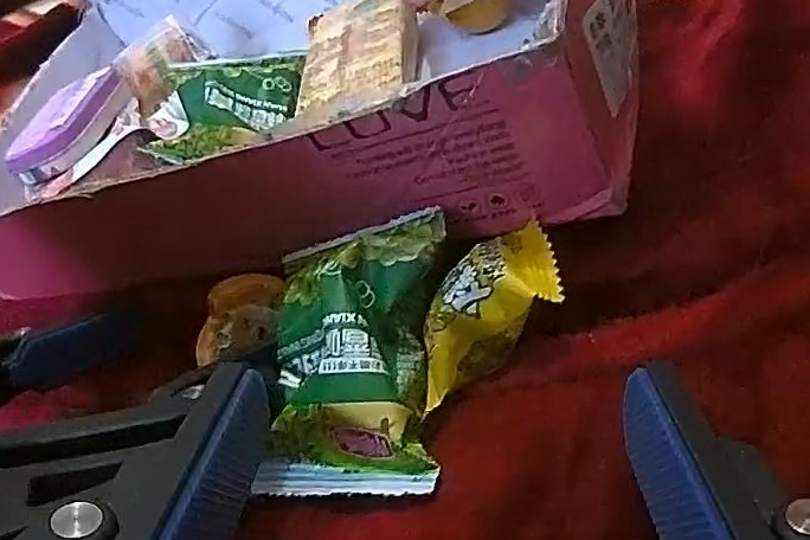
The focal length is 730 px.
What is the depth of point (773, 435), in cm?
10.8
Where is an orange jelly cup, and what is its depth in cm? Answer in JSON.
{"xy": [236, 316], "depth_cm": 19.7}
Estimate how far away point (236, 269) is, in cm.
22.0
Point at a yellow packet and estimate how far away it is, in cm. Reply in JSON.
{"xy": [481, 301], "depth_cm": 16.2}
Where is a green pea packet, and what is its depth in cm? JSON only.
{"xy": [345, 353], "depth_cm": 16.0}
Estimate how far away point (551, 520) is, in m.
0.126
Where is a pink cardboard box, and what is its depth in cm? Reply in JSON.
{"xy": [450, 160], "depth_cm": 17.1}
